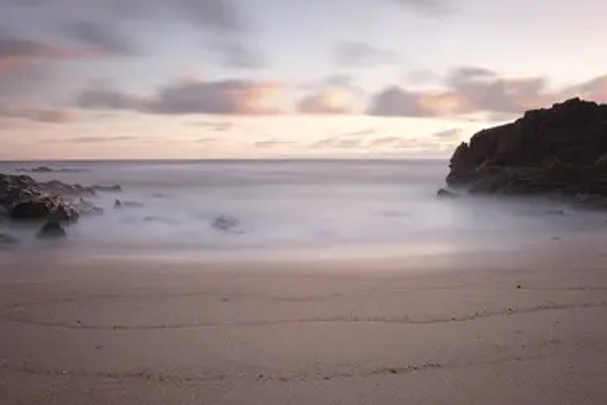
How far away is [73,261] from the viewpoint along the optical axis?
9648 millimetres

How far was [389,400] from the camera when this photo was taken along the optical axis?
344 cm

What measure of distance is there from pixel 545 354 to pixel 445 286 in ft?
8.69

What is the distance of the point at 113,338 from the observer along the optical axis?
486 centimetres

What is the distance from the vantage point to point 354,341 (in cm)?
462

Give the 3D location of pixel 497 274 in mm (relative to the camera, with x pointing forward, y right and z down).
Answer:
(7845, 3059, 1133)

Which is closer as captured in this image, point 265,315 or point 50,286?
point 265,315

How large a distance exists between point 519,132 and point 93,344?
2507 cm

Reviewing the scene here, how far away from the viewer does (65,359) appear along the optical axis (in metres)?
4.30

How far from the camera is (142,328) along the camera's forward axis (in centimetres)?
515

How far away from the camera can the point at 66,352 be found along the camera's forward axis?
4466mm

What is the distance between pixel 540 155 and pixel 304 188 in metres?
20.0

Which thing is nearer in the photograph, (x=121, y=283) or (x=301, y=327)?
(x=301, y=327)

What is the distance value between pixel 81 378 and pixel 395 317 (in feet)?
9.97

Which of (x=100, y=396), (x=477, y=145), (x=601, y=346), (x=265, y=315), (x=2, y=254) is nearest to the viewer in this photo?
(x=100, y=396)

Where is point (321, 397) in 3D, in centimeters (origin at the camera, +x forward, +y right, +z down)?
(351, 13, 137)

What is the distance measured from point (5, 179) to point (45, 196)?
18.6ft

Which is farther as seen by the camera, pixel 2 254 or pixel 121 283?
pixel 2 254

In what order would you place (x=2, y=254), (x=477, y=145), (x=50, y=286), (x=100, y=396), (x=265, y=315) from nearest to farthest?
(x=100, y=396)
(x=265, y=315)
(x=50, y=286)
(x=2, y=254)
(x=477, y=145)

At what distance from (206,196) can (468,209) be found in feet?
50.4

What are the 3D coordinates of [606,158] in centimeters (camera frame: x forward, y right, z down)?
(2149, 1316, -190)

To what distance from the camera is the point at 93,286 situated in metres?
7.24

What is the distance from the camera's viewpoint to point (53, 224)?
42.0 ft
